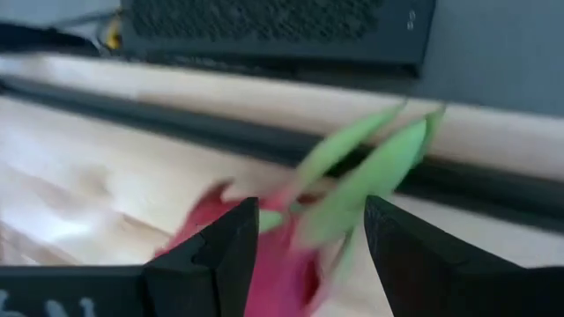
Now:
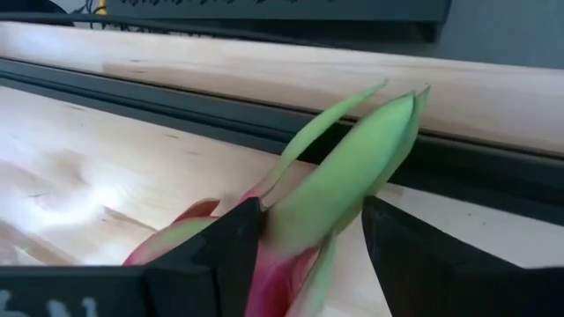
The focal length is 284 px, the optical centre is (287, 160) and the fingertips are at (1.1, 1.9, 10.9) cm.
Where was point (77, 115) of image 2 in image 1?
[108, 134]
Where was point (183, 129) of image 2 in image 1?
[207, 145]
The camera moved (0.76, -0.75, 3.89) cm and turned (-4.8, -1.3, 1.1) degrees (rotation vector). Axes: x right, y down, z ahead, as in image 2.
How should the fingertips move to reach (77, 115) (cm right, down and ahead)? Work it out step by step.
In image 1: (108, 134)
Lens distortion: small
With the camera's turn undone = (108, 134) rotated by (4.8, 1.3, -1.1) degrees = (114, 114)
Parallax in x = 114 - 77 = 37 px
Pixels from centre = 114 - 287 = -173 px
Depth = (focal length * move right - pixels from centre * move ahead) / parallax = (284 * 0.76 - (-173) * 3.89) / 37 = (215.84 - (-672.97)) / 37 = 888.81 / 37 = 24.0 cm
Right of the camera ~ -18.0 cm
Down from the camera ~ -3.8 cm
Offset = (right, down, depth) - fingertips = (-18.0, -3.8, 24.0) - (1.1, 1.9, 10.9) = (-19.1, -5.7, 13.1) cm
If I closed now, would that point be between the fingertips? no
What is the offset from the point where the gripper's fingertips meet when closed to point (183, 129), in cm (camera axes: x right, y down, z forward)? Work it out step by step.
In image 1: (207, 145)
Lens distortion: small
With the camera's turn undone = (207, 145) rotated by (4.8, 1.3, -1.1) degrees = (213, 123)
Parallax in x = 213 - 183 = 30 px
Pixels from centre = 213 - 287 = -74 px
Depth = (focal length * move right - pixels from centre * move ahead) / parallax = (284 * 0.76 - (-74) * 3.89) / 30 = (215.84 - (-287.86)) / 30 = 503.7 / 30 = 16.8 cm
Right of the camera = (x - centre x) * depth / focal length = (183 - 287) * 16.8 / 284 = -6.2 cm
Down from the camera = (y - centre y) * depth / focal length = (129 - 160) * 16.8 / 284 = -1.8 cm
Offset = (right, down, depth) - fingertips = (-6.2, -1.8, 16.8) - (1.1, 1.9, 10.9) = (-7.3, -3.7, 5.9) cm
If I closed now, would that point be between the fingertips? no
